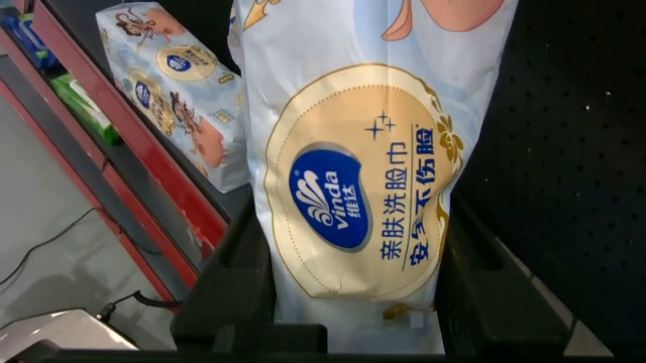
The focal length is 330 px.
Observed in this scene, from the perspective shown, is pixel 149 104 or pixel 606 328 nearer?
pixel 149 104

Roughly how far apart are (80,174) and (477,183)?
3.966 ft

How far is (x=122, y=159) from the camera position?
788 mm

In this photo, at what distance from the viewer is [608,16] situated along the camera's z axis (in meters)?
0.29

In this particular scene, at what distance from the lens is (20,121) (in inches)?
48.68

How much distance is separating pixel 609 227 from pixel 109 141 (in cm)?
95.6

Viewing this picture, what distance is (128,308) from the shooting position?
3.458 feet

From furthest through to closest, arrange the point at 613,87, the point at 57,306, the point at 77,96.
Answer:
the point at 57,306 > the point at 77,96 > the point at 613,87

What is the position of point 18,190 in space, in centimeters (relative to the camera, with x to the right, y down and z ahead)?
(-105.9, 1.4, 113.2)

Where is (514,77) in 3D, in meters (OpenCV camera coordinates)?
(0.212, -0.121, 0.362)

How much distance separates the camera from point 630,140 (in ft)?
1.06

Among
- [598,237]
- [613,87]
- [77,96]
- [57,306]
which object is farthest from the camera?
[57,306]

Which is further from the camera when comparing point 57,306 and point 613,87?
point 57,306

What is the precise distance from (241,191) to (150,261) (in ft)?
2.67

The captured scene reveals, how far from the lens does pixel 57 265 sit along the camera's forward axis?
1.08 meters

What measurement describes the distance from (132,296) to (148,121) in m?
0.90

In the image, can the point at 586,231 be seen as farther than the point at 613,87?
Yes

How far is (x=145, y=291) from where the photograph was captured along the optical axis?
42.85 inches

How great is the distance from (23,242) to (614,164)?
1.50 meters

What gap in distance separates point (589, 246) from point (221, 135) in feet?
1.47

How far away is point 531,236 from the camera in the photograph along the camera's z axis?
17.46 inches

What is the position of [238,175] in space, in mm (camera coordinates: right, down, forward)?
(-95, -11, 371)

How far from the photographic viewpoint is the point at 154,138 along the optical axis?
397mm
